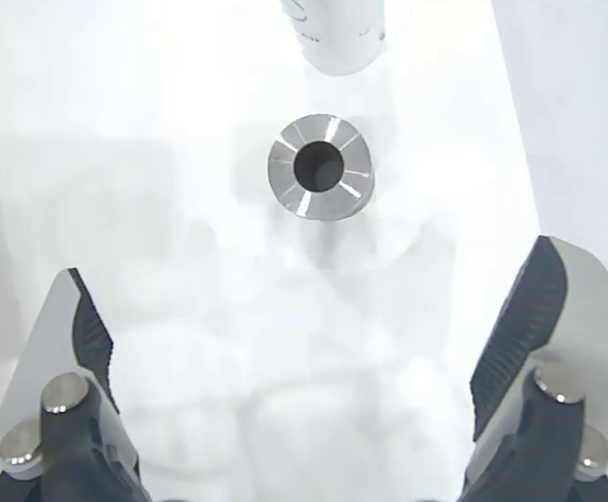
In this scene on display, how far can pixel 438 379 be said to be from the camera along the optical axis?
20.8 centimetres

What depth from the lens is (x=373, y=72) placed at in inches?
7.90

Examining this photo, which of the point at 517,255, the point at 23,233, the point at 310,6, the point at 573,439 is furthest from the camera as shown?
the point at 23,233

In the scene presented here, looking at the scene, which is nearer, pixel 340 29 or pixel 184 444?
pixel 340 29

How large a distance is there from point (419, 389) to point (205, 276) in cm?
11.7

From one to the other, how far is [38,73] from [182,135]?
3.64 inches

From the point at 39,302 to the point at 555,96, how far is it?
2.583ft

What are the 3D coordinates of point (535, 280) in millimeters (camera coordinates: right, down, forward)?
(48, 7, 90)

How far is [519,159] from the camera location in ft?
0.630

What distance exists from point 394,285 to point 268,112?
0.335 feet

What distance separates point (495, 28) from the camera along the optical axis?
189 mm

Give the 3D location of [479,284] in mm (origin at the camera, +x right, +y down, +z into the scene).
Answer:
(79, 17, 201)

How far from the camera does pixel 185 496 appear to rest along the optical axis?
23.8cm

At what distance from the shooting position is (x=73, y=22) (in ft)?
0.752

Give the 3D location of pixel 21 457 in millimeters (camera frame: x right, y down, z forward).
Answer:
(-49, 36, 80)

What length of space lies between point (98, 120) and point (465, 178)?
18.8 cm

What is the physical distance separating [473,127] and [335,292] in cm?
10.0

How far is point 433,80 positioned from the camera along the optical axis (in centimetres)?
19.6

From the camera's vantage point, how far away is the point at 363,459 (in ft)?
0.716

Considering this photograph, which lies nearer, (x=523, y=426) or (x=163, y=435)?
(x=523, y=426)

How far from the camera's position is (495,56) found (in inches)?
7.48

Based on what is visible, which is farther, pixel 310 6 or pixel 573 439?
pixel 310 6

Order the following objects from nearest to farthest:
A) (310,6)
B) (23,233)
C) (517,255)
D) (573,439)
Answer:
1. (573,439)
2. (310,6)
3. (517,255)
4. (23,233)
